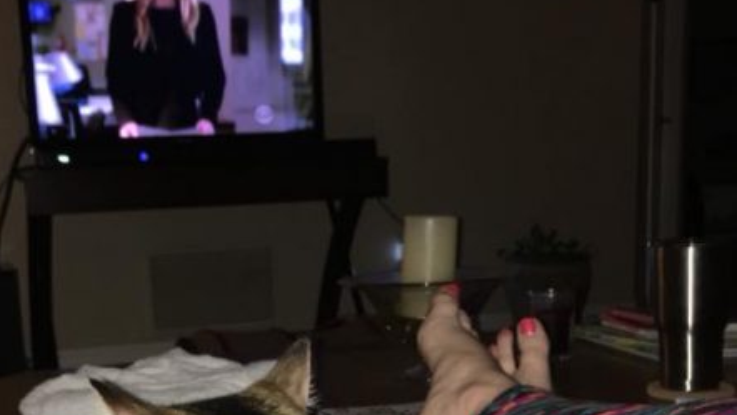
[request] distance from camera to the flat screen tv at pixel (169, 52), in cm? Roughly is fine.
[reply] approx. 393 centimetres
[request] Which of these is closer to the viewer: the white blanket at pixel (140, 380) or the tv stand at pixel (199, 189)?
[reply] the white blanket
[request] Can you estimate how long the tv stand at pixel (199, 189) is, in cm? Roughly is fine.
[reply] approx. 92 centimetres
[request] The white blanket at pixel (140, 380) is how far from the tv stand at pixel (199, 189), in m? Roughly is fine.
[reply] approx. 1.74 metres
